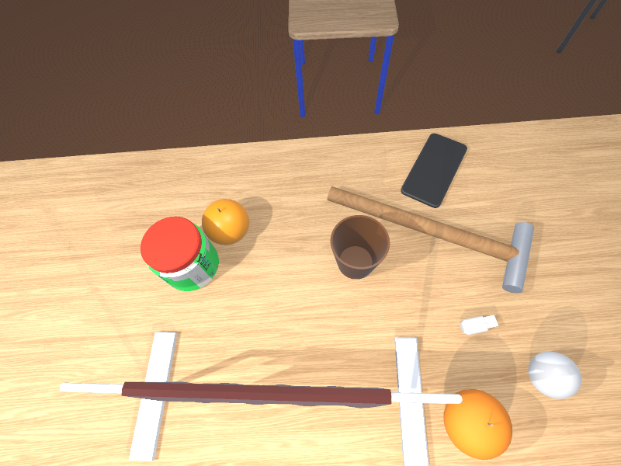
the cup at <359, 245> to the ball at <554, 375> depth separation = 134 millimetres
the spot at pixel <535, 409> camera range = 470 millimetres
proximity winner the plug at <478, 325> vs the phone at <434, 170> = the plug
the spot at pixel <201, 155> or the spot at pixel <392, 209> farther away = the spot at pixel <201, 155>
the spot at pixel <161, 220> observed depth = 506 millimetres
